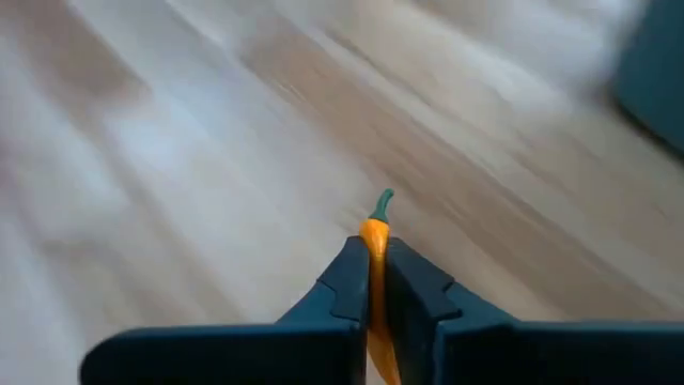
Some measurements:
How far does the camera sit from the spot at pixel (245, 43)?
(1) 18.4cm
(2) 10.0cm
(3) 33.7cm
1

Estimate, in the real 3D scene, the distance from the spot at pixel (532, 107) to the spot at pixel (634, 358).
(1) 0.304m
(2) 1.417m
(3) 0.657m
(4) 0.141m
4

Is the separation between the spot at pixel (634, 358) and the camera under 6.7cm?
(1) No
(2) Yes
2

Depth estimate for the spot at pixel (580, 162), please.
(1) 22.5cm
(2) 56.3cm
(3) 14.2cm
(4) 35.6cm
3

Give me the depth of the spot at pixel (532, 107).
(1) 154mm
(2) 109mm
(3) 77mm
1

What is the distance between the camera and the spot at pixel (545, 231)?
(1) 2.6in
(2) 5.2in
2

